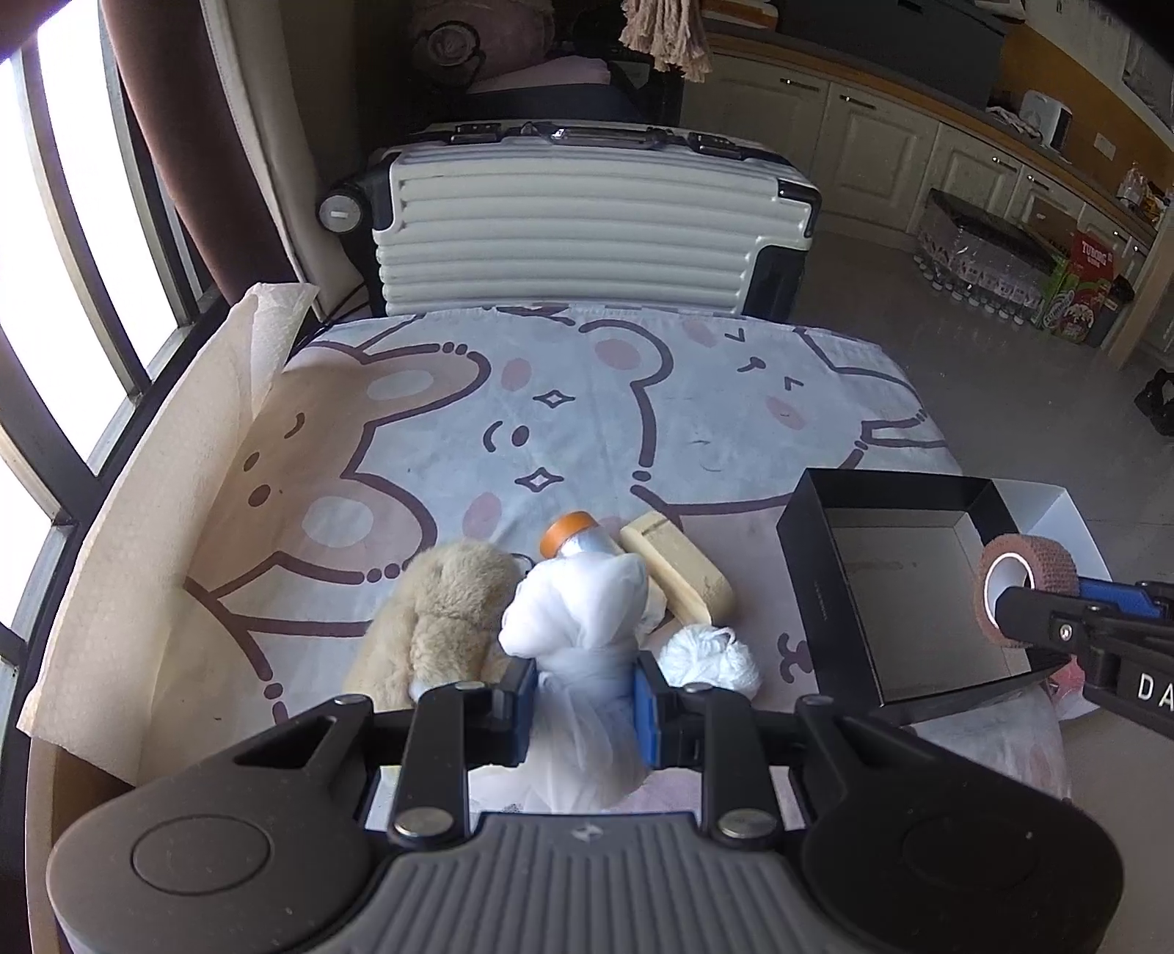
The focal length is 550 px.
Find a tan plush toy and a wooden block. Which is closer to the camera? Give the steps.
Tan plush toy: at (438, 627), depth ≈ 28.1 cm
Wooden block: at (698, 594), depth ≈ 33.7 cm
Compare the depths: 28.1 < 33.7
Closer to the camera: tan plush toy
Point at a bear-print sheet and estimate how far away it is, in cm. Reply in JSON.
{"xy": [409, 432], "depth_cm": 47.1}
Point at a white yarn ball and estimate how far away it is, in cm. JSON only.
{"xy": [698, 654], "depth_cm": 31.8}
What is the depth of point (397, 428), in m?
0.474
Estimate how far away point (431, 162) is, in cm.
44.2
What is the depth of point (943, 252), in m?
1.092
